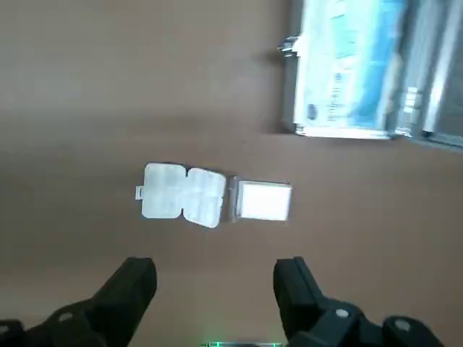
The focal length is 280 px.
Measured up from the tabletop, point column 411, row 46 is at 4.0 inches.
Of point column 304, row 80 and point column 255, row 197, point column 255, row 197 is lower.
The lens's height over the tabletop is 20.6 inches.
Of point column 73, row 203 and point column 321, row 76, point column 321, row 76 is higher.
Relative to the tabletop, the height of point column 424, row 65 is 4.7 inches.
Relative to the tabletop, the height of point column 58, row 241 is 0.0 inches.
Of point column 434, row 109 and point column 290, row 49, point column 434, row 109 is higher.
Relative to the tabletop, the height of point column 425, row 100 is 4.8 inches.
